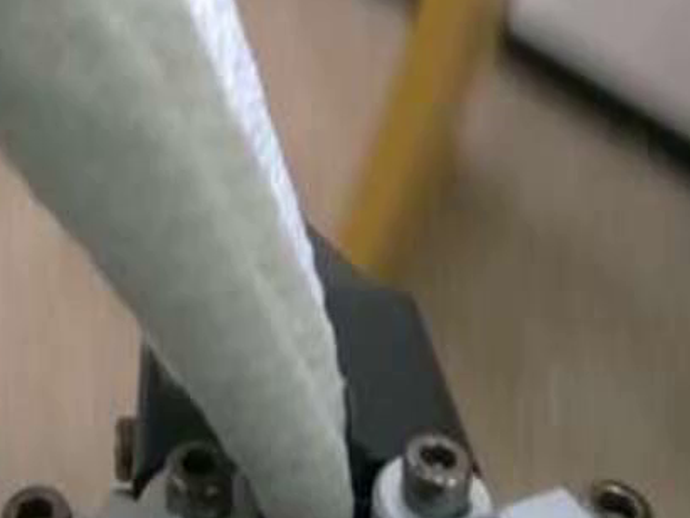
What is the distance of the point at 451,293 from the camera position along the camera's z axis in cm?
64.4

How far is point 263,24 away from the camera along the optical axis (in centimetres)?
79.1

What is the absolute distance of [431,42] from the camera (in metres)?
0.502

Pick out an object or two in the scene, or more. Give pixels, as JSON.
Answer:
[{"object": "sole", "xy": [140, 59]}]

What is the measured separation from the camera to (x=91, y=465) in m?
0.408

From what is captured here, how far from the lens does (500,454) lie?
55.0 cm
